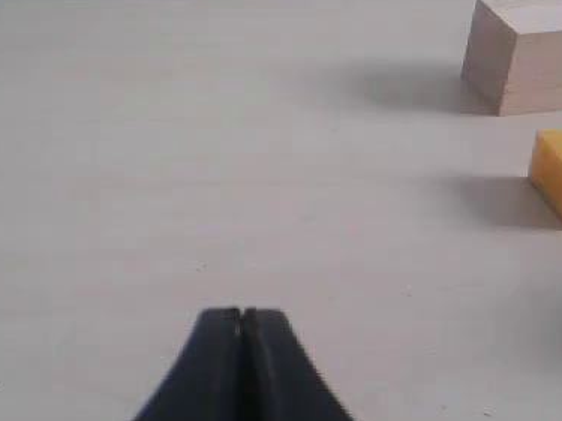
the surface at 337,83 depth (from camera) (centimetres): 53.4
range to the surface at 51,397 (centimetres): 31.9
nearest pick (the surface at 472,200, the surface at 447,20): surface at 472,200
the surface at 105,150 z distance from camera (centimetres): 46.6
